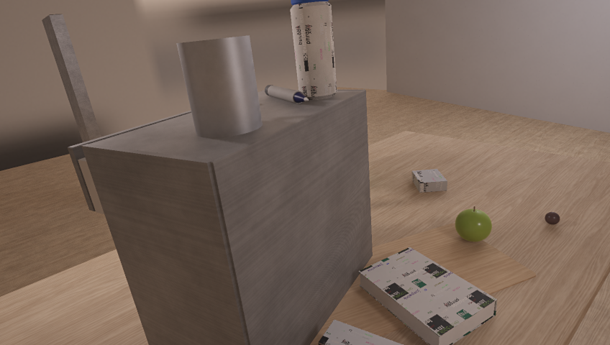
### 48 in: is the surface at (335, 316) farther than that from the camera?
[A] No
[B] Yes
A

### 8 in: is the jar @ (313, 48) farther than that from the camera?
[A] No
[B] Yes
B

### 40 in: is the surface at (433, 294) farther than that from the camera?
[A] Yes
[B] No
B

